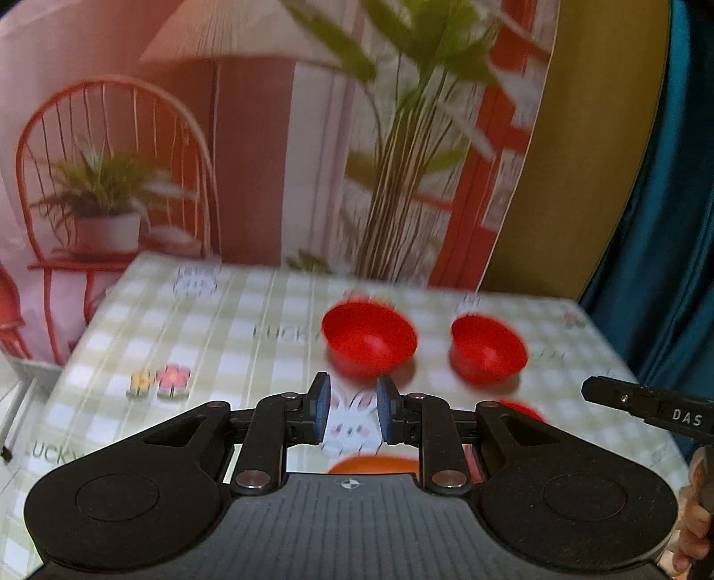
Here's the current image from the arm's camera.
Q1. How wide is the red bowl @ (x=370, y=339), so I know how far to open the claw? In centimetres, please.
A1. about 10.6 cm

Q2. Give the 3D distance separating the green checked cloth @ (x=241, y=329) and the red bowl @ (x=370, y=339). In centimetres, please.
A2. about 16.4 cm

